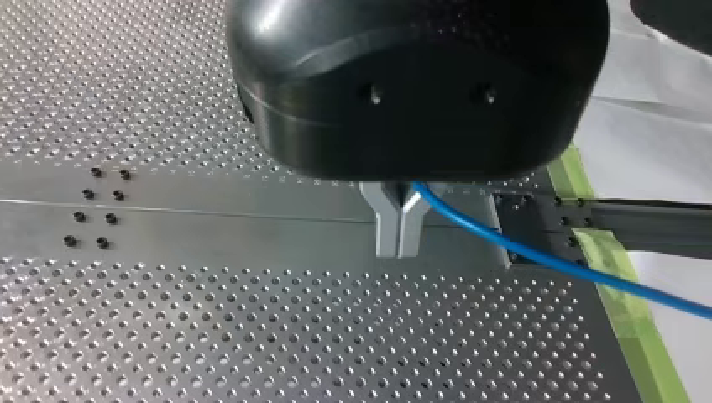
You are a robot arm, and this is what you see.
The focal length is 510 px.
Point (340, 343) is zero centimetres above the table.
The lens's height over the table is forty-four centimetres.
